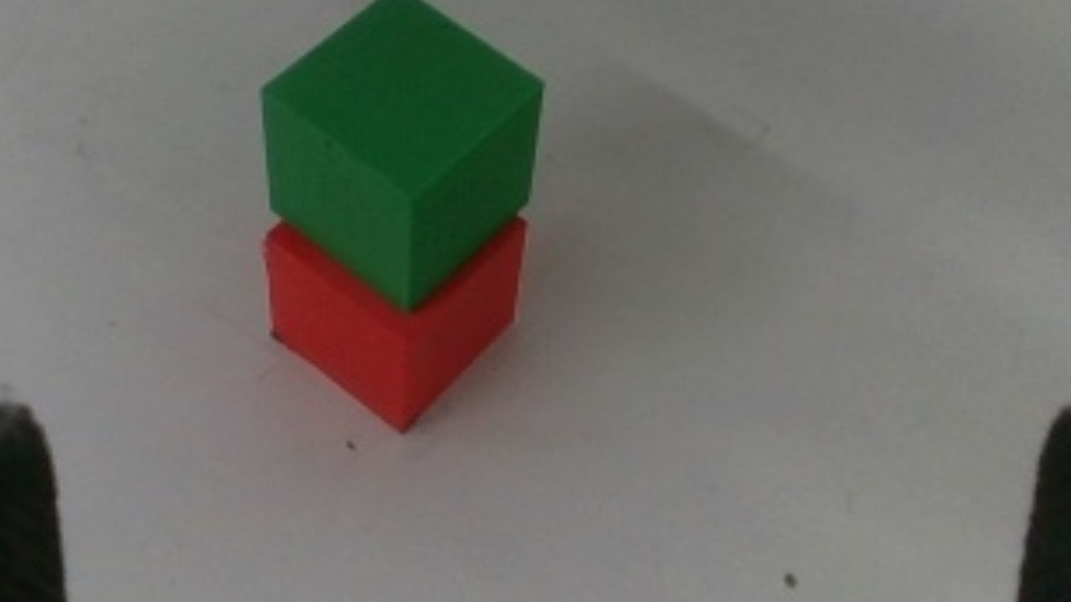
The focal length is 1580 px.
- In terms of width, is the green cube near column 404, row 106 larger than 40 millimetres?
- Yes.
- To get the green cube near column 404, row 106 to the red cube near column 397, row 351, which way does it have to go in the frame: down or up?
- Down.
